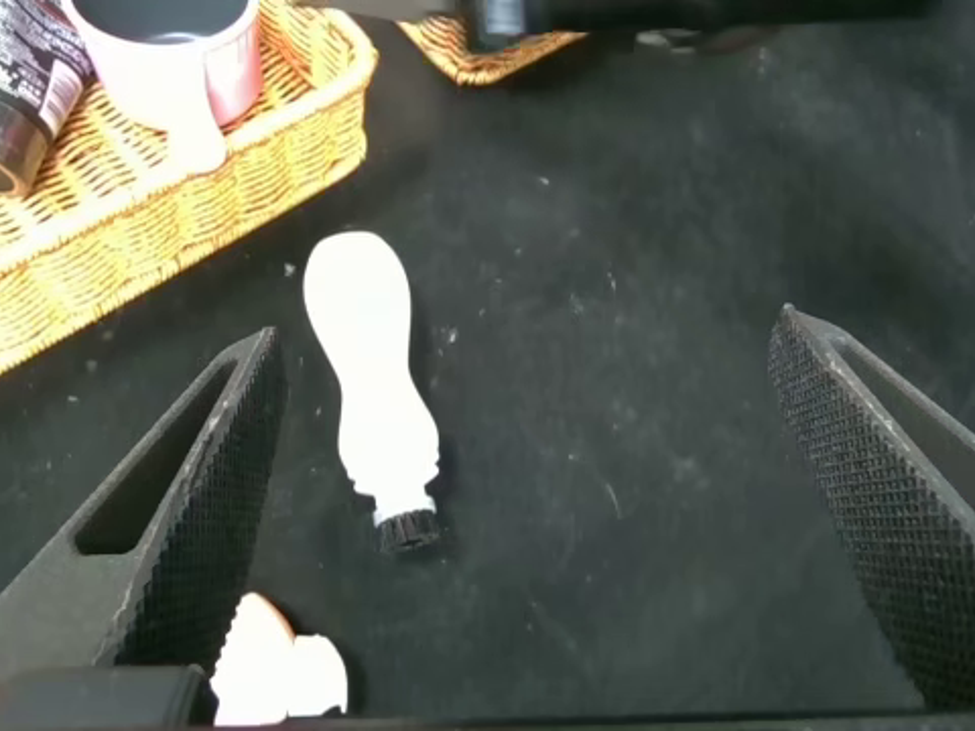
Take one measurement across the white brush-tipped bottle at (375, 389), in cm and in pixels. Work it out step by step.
Physical span ≈ 14.7 cm
Edge pixels: (345, 235), (407, 547)
Span in pixels = √((407 − 345)² + (547 − 235)²) = 318 px
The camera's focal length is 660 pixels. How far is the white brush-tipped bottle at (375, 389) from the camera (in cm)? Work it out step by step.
Depth = focal length × physical span ÷ span in pixels = 660 × 14.7 ÷ 318 = 30.5 cm
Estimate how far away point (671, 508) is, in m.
0.32
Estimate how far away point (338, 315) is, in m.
0.30
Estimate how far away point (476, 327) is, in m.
0.34
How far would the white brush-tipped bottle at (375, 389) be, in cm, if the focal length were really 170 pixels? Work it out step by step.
Depth = focal length × physical span ÷ span in pixels = 170 × 14.7 ÷ 318 = 7.9 cm
